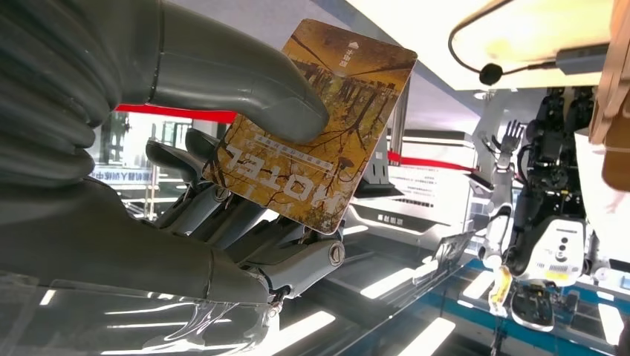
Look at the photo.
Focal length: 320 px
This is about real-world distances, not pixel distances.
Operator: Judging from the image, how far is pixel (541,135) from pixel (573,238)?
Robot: 0.57 meters.
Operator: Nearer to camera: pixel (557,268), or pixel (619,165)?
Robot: Pixel (619,165).
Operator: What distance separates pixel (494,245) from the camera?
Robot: 1.76 meters.
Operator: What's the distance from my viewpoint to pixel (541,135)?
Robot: 1.73 meters.
